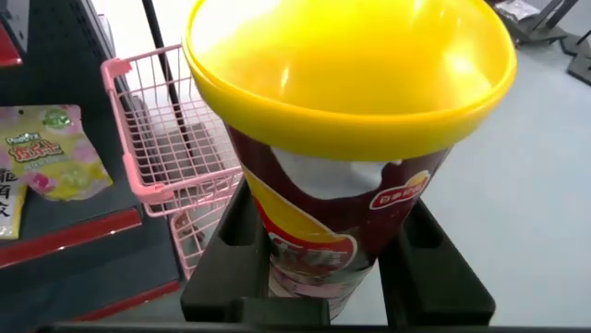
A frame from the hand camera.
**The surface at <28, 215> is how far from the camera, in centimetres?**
Approximately 59.7 cm.

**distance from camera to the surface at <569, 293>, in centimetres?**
It's roughly 116.0 cm from the lens.

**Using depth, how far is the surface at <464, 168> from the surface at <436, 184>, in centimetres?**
I get 20.8 cm.

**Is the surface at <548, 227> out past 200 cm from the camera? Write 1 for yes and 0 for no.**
0

